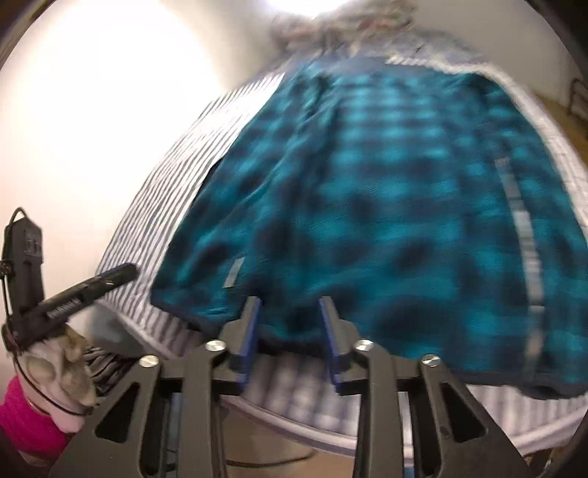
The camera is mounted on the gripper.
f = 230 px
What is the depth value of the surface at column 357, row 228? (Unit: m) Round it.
around 0.19 m
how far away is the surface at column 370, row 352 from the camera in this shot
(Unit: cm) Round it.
around 7 cm
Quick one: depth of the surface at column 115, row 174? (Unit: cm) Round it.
around 45 cm
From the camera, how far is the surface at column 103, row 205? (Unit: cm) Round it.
around 43 cm
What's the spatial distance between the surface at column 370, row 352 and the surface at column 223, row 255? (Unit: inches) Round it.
around 7 in
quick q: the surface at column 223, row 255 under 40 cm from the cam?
yes
